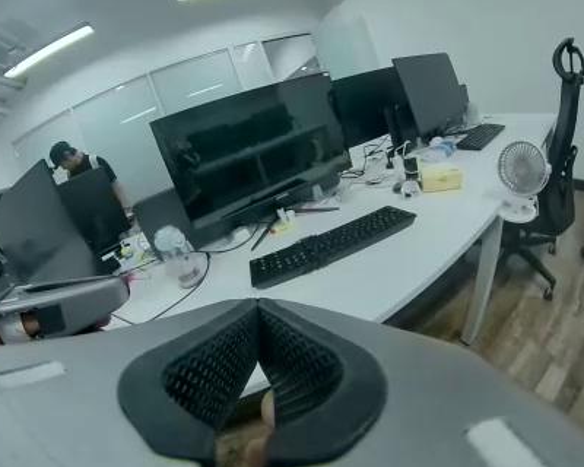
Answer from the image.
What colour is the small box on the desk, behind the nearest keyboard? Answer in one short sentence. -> The small box is yellow.
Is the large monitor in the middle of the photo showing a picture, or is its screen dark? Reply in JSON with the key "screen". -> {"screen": "dark"}
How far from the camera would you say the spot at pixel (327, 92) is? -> Around 665 millimetres
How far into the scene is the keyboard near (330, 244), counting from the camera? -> Around 557 millimetres
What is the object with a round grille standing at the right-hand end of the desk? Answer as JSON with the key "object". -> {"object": "fan"}
